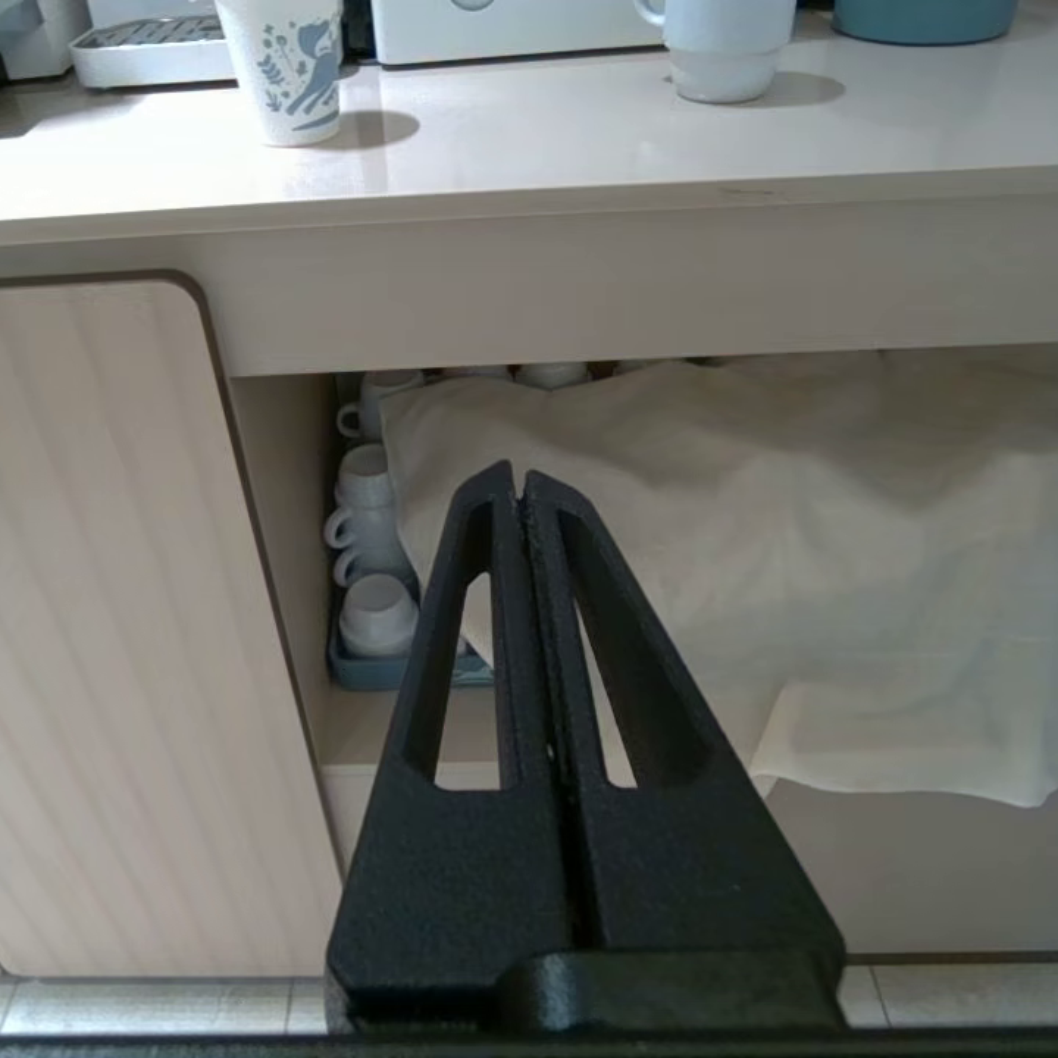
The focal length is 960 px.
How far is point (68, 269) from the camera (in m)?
0.53
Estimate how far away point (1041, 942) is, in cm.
99.3
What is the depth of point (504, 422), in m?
0.83
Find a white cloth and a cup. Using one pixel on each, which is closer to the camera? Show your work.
White cloth: at (935, 531), depth ≈ 75.2 cm
Cup: at (281, 97), depth ≈ 54.3 cm
Comparison: 54.3 < 75.2
Answer: cup
